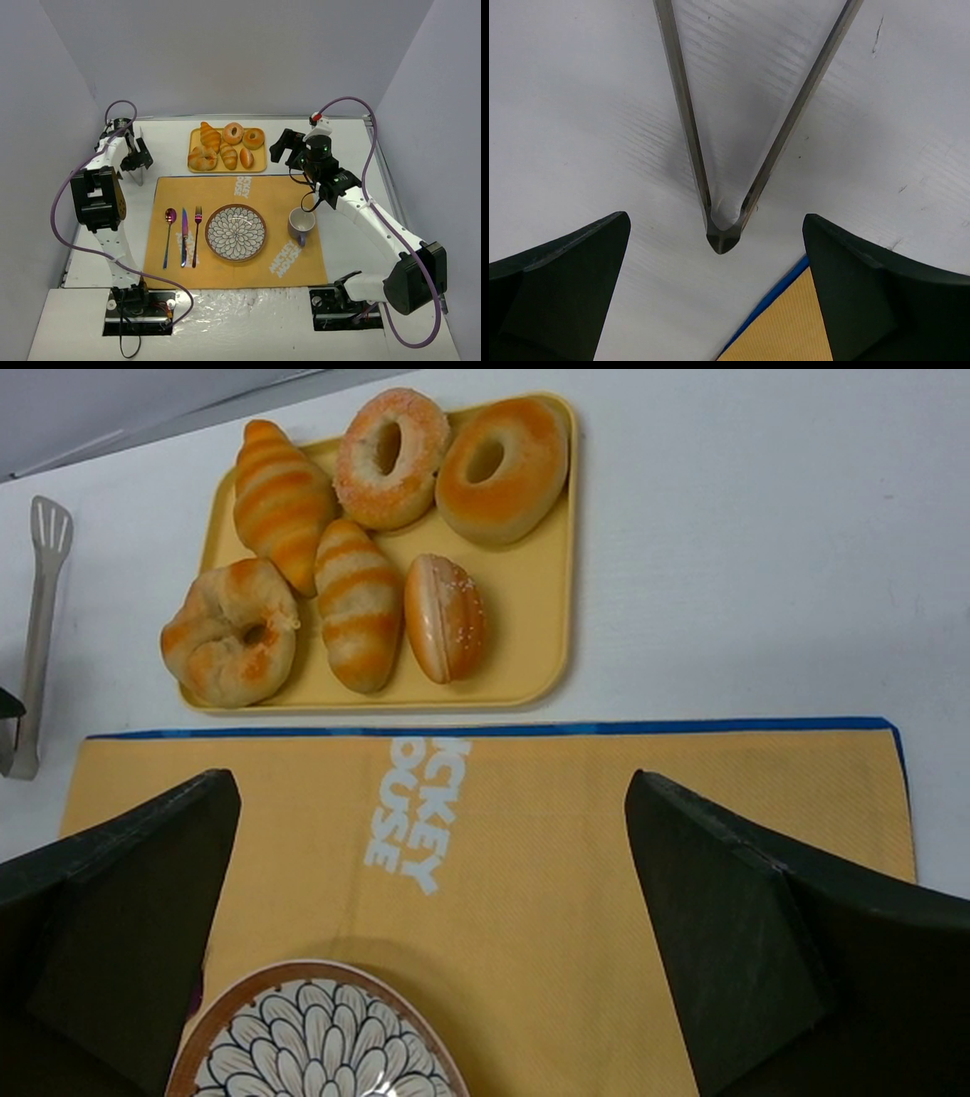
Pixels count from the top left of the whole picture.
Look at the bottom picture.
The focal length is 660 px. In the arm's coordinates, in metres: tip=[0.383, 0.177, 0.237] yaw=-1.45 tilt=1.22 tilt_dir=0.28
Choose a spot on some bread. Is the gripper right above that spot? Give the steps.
Bread: at (232, 633)
Where the gripper would land: (617, 862)
Gap right in the picture ≈ -0.248 m
Gap up in the picture ≈ 0.166 m
Picture right, in the arm's axes = (cos(yaw), sin(yaw)) = (cos(-1.45), sin(-1.45)) = (0.121, -0.993)
Picture up, in the arm's axes = (-sin(yaw), cos(yaw)) = (0.993, 0.121)
Move = gap right × picture right + gap up × picture up = -0.248 × (0.121, -0.993) + 0.166 × (0.993, 0.121) = (0.135, 0.266) m
Target = tip + move = (0.383, 0.177) + (0.135, 0.266) = (0.518, 0.443) m
Distance to move = √(0.135² + 0.266²) = 0.298 m
Lined up (within 0.02 m)? 0.298 ≥ 0.02, so no
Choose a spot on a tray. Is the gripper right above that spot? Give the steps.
Tray: at (531, 619)
Where the gripper would land: (617, 862)
Gap right in the picture ≈ -0.038 m
Gap up in the picture ≈ 0.148 m
Picture right, in the arm's axes = (cos(yaw), sin(yaw)) = (cos(-1.45), sin(-1.45)) = (0.121, -0.993)
Picture up, in the arm's axes = (-sin(yaw), cos(yaw)) = (0.993, 0.121)
Move = gap right × picture right + gap up × picture up = -0.038 × (0.121, -0.993) + 0.148 × (0.993, 0.121) = (0.142, 0.056) m
Target = tip + move = (0.383, 0.177) + (0.142, 0.056) = (0.525, 0.233) m
Distance to move = √(0.142² + 0.056²) = 0.153 m
Lined up (within 0.02 m)? 0.153 ≥ 0.02, so no
